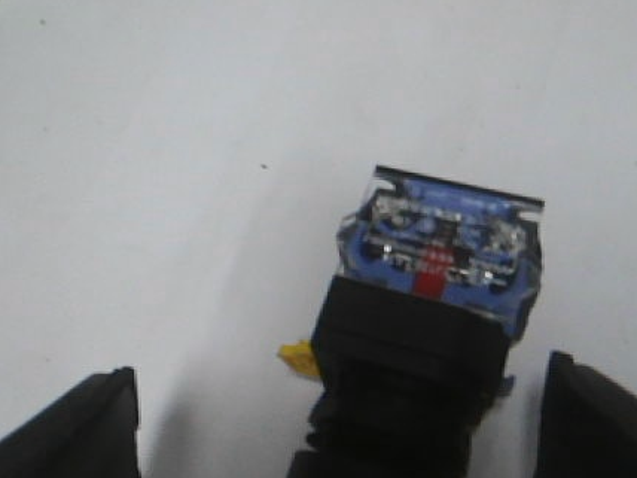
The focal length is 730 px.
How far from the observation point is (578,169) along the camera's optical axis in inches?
6.38

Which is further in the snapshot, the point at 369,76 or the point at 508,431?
the point at 369,76

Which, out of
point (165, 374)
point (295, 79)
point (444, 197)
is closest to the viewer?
point (444, 197)

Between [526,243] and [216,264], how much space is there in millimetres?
69

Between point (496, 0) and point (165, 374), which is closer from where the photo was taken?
point (165, 374)

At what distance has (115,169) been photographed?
17.5 centimetres

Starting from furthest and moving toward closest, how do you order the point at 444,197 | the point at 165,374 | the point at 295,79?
1. the point at 295,79
2. the point at 165,374
3. the point at 444,197

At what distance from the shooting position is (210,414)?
0.151m

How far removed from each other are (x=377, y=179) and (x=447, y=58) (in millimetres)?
50

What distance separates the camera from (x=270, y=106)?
17.6cm

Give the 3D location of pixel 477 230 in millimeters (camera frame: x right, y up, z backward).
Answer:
(29, 2, -132)

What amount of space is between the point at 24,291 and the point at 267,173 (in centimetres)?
6.1

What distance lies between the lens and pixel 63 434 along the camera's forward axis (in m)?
0.095

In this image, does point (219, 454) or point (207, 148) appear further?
point (207, 148)

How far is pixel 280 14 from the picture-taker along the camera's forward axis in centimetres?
18.7

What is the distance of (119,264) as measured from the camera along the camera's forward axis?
0.548 ft

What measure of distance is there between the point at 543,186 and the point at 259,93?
70 millimetres

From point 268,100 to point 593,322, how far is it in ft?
0.293

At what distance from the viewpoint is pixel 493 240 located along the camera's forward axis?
0.430 ft

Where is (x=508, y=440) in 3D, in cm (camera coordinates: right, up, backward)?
(3.7, -4.0, -14.3)

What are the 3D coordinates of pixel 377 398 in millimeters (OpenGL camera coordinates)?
(10, -27, -122)

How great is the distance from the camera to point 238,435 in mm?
148

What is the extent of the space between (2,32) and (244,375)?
117mm
